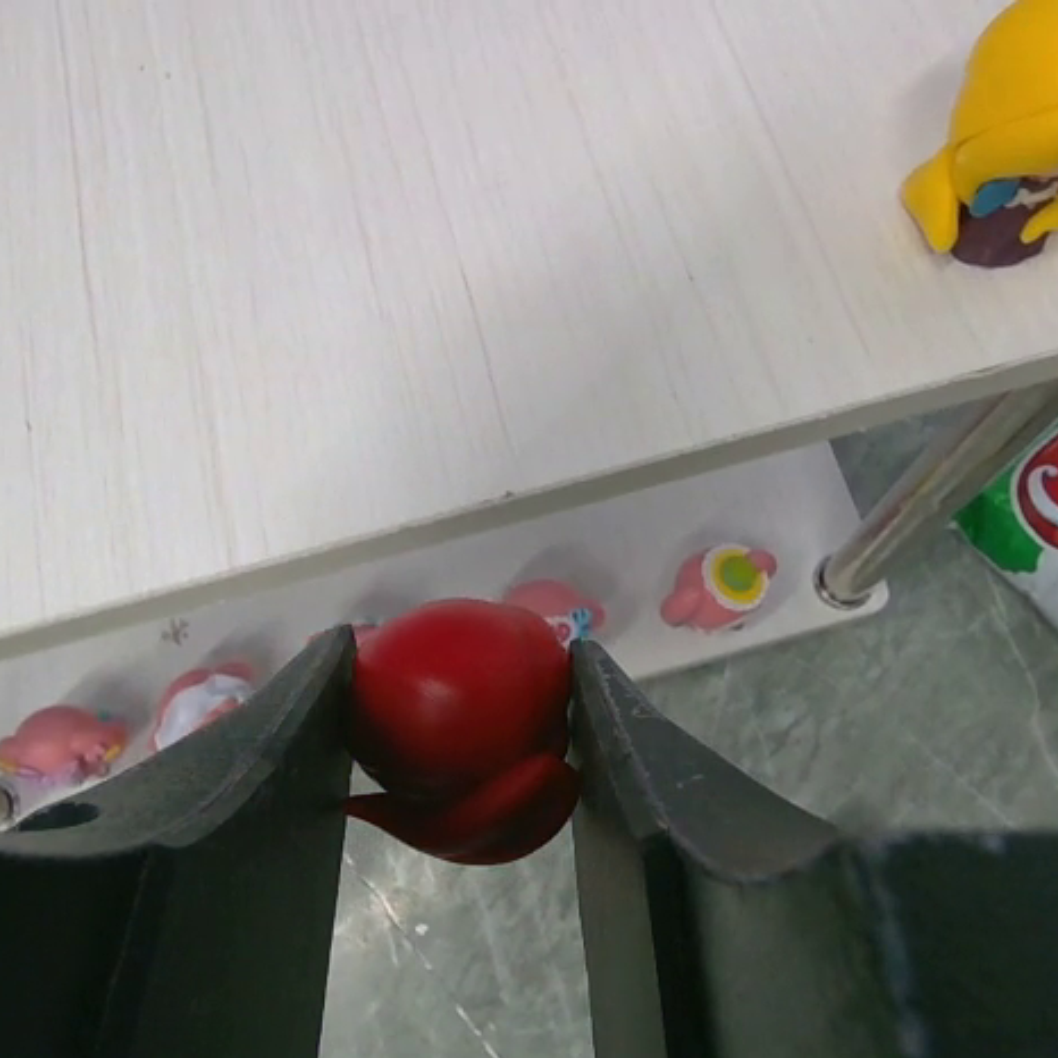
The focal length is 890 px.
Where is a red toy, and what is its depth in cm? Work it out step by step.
Position in the image: (464, 682)
Opposite edges: (461, 861), (469, 600)
Size in the image = sqrt((469 - 461)^2 + (861 - 600)^2) = 261 px
True size ≈ 3.6 cm
Distance = focal length * true size / size in the image = 890 * 3.6 / 261 = 12.3 cm
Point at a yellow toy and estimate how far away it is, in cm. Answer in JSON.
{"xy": [1034, 164], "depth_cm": 16.0}
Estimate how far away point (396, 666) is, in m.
0.122
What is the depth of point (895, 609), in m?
0.517
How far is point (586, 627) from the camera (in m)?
0.415
